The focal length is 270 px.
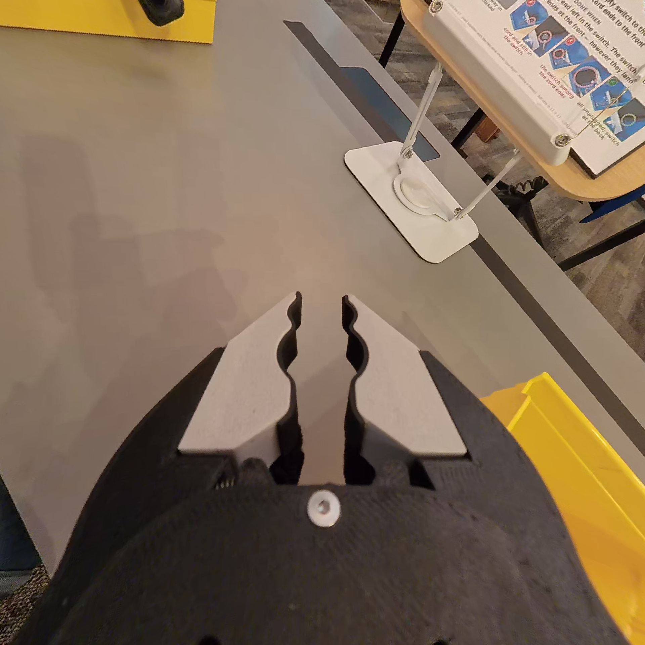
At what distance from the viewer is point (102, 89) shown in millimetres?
315

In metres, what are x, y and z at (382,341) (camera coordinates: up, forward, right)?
(-0.007, 0.098, 0.022)

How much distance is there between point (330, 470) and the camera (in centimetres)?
24.1

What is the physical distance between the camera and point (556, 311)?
458mm

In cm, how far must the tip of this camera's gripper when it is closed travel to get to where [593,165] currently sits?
31.1

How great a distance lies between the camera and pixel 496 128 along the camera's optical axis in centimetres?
216.5

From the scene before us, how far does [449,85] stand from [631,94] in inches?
124.38

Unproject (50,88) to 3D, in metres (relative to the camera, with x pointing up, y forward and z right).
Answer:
(0.253, 0.292, -0.293)

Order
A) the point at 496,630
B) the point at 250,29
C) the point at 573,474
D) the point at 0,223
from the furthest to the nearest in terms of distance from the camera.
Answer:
the point at 250,29 → the point at 573,474 → the point at 0,223 → the point at 496,630

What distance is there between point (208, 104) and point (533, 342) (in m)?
0.574

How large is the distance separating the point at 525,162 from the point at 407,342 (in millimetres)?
3282

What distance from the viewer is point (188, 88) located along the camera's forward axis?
365mm

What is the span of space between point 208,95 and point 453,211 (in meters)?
0.410

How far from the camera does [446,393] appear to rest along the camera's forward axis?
7.8cm

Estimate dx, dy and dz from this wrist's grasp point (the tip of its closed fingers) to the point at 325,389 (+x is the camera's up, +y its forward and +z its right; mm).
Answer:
(-81, 116, 2)

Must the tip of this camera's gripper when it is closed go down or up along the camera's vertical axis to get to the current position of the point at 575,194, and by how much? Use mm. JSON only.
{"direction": "up", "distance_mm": 114}

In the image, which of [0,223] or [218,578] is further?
[0,223]

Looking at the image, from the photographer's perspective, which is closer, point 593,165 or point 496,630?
point 496,630

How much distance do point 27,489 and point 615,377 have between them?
722 millimetres

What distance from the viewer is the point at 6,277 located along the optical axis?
21.3cm

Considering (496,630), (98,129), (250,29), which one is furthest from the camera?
(250,29)

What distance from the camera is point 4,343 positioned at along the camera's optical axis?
0.649ft

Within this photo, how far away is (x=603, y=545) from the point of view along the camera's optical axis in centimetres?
25.7

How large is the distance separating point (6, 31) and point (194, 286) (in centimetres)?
36.7

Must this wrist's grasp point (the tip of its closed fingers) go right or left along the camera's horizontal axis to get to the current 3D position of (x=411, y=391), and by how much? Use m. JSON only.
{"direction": "right", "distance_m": 0.025}

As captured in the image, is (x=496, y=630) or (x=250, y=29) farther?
(x=250, y=29)

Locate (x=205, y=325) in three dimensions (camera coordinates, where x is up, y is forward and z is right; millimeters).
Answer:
(-3, 252, -109)
